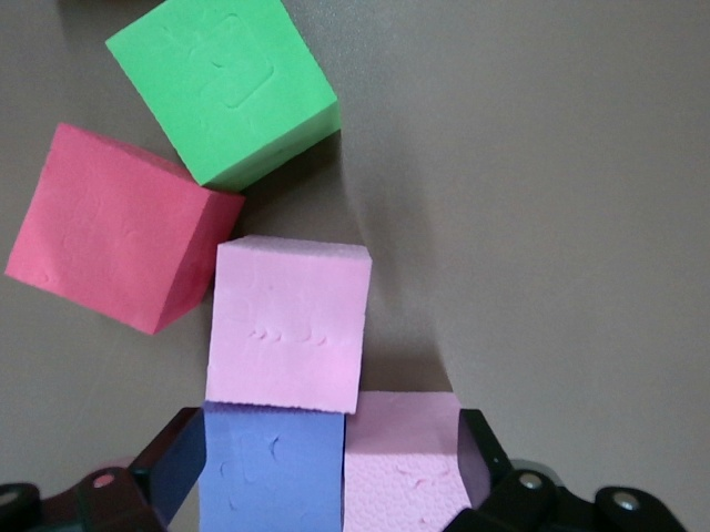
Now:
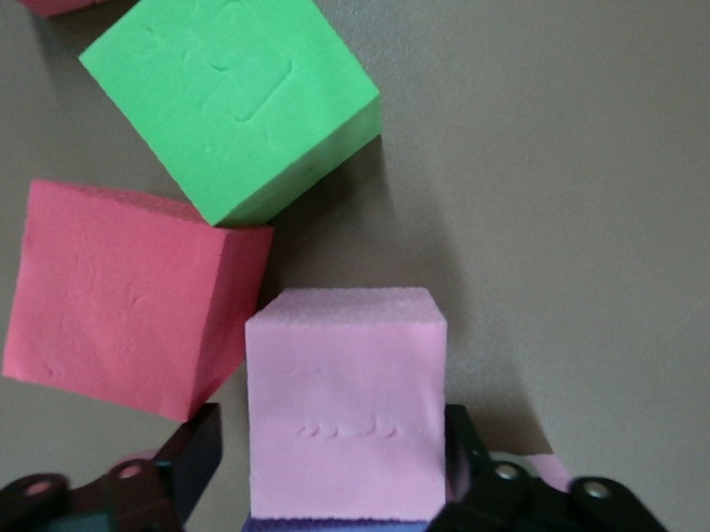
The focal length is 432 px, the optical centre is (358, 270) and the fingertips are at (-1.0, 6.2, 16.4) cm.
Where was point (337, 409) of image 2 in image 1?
[281, 319]
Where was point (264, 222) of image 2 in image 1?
[239, 190]
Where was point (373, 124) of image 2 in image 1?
[333, 121]
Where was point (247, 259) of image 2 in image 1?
[222, 218]
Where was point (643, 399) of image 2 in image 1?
[526, 353]
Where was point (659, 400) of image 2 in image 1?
[538, 355]
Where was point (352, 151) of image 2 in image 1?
[315, 142]
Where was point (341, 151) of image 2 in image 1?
[306, 139]
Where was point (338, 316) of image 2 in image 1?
[291, 250]
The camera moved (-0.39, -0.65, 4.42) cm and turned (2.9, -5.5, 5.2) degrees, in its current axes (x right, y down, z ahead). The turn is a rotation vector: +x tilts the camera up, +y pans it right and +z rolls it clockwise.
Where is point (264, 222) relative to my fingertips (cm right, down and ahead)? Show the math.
Same point in image 1: (239, 190)
Lens distortion: small, but there's too little parallax to triangulate reliably
Depth ≈ 17.7 cm
Right of the camera = (x − centre x) × depth / focal length = (264 − 358) × 17.7 / 432 = -3.9 cm
Down from the camera = (y − centre y) × depth / focal length = (222 − 270) × 17.7 / 432 = -2.0 cm
Offset = (right, down, depth) − fingertips = (-3.9, -2.0, 17.7) − (-1.0, 6.2, 16.4) = (-2.9, -8.2, 1.3) cm
Is that point where the fingertips would close? no
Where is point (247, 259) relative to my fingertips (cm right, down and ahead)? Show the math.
Same point in image 1: (222, 218)
Lens distortion: small
Without the rotation = (222, 218) rotated by (-2.9, 5.5, -5.2) degrees = (264, 251)
Disparity in x = 264 − 247 = 17 px
Pixels from centre = 264 − 358 = -94 px
Depth = (focal length × move right − pixels from centre × move ahead) / disparity = (432 × (-0.39) − (-94) × 4.42) / 17 = (-168.48 − (-415.48)) / 17 = 247 / 17 = 14.5 cm
Right of the camera = (x − centre x) × depth / focal length = (247 − 358) × 14.5 / 432 = -3.7 cm
Down from the camera = (y − centre y) × depth / focal length = (259 − 270) × 14.5 / 432 = -0.4 cm
Offset = (right, down, depth) − fingertips = (-3.7, -0.4, 14.5) − (-1.0, 6.2, 16.4) = (-2.7, -6.6, -1.9) cm
Is that point where the fingertips would close? no
